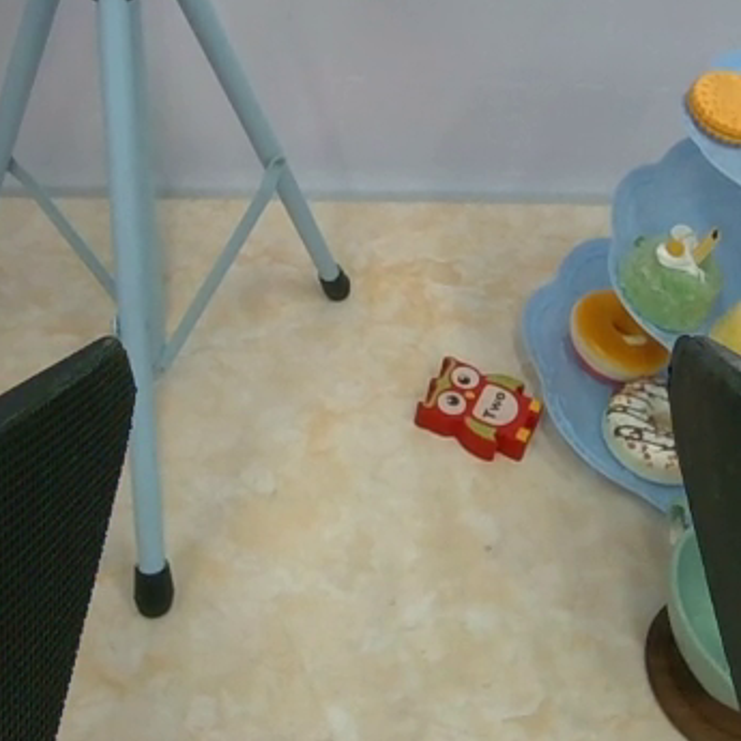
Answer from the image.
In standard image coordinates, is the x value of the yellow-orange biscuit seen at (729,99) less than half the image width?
no
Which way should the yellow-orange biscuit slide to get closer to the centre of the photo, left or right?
left
